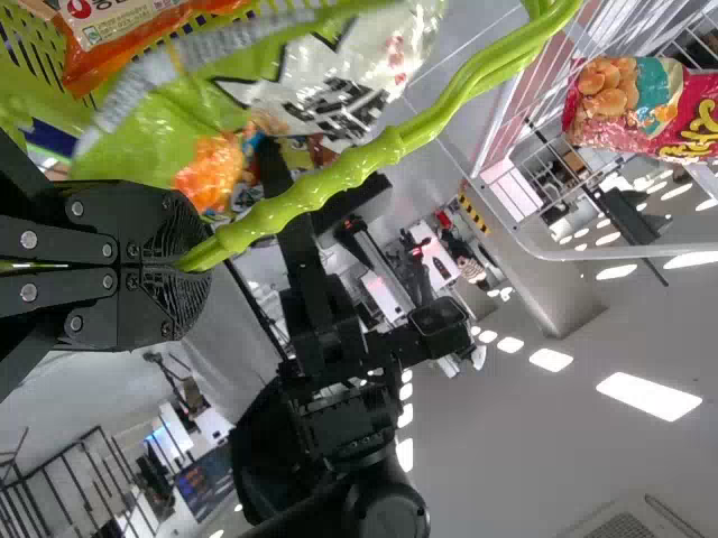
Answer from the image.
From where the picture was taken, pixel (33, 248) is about 10.6 centimetres away.
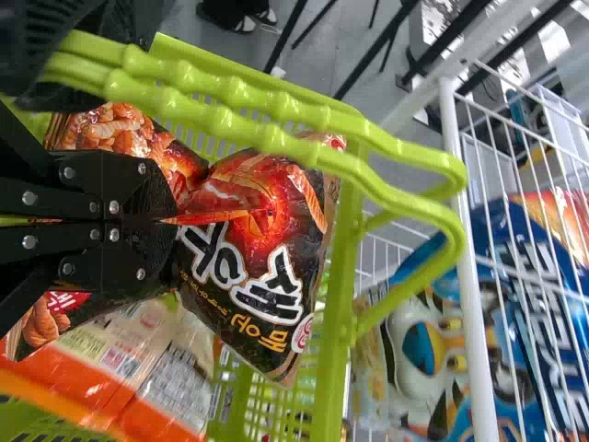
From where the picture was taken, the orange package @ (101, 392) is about 25.3 centimetres away.
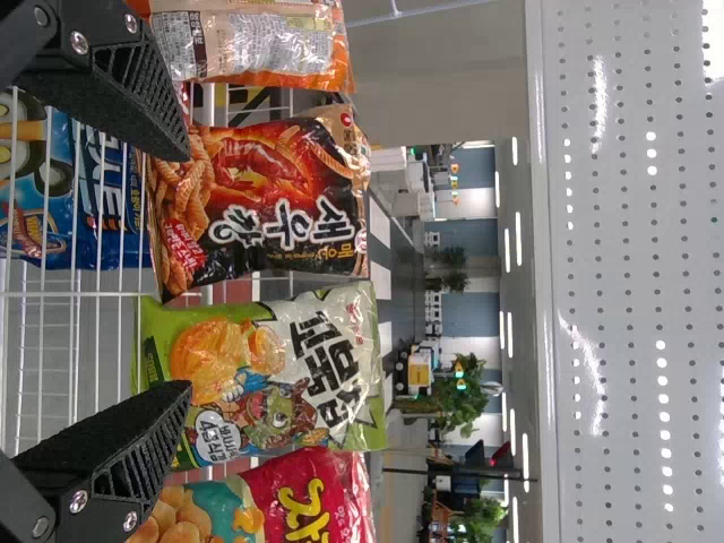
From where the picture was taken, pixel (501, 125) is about 213.9 centimetres away.
